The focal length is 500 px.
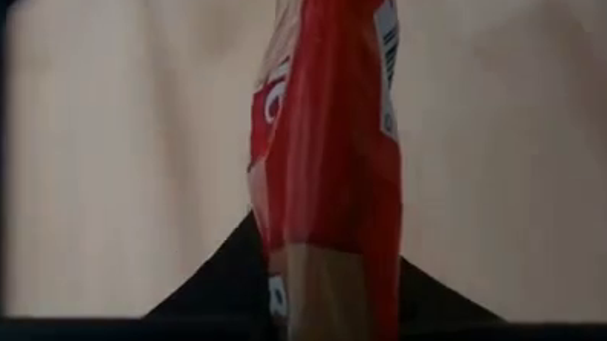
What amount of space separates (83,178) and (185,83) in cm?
14.1

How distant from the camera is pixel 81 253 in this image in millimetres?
415

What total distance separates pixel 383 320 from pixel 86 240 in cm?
40.5

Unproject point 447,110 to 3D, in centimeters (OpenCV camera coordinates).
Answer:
(7.5, -3.2, 26.8)

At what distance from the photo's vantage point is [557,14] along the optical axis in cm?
24.8

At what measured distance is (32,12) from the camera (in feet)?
1.84

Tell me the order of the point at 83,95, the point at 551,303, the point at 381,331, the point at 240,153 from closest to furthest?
the point at 381,331 < the point at 551,303 < the point at 240,153 < the point at 83,95

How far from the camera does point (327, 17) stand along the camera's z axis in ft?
0.24

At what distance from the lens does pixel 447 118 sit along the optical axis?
0.27m

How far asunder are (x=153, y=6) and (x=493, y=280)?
0.35 m

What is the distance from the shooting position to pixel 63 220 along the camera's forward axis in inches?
17.28

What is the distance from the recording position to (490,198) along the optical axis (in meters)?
0.25

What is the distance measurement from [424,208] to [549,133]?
0.07 metres

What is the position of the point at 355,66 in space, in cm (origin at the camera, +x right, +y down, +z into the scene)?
(0.7, -1.5, 7.3)

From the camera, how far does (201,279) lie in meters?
0.07

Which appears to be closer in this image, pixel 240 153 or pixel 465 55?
pixel 465 55

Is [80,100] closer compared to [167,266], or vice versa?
[167,266]

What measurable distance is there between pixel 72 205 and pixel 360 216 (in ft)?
1.41

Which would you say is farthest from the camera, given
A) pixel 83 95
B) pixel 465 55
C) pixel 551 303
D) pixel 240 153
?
pixel 83 95

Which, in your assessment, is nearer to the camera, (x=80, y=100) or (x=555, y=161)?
(x=555, y=161)

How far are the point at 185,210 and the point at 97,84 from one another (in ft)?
0.60

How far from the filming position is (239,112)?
13.68 inches

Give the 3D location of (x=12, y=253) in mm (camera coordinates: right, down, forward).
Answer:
(-293, 84, 475)
